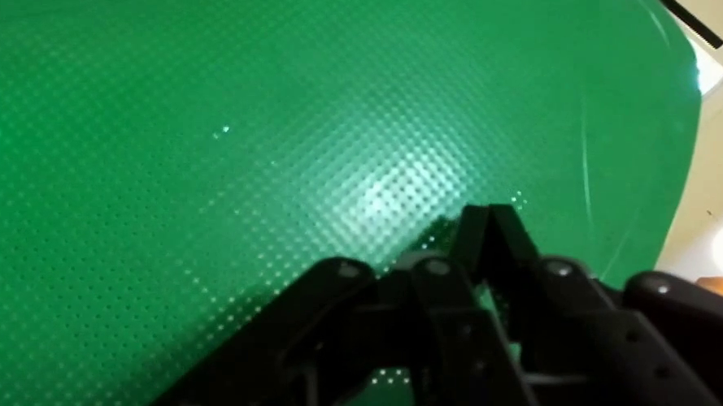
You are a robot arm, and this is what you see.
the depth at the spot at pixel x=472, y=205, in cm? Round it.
Roughly 16cm from the viewpoint.
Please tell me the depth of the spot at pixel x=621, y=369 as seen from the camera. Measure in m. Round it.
That's 0.09m.
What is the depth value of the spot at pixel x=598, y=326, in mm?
It's 100mm away.
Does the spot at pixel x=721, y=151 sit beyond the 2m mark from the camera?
Yes
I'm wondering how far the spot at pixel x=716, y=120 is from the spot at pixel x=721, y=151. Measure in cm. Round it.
About 21cm apart.
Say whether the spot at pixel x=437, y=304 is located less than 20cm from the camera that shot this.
Yes
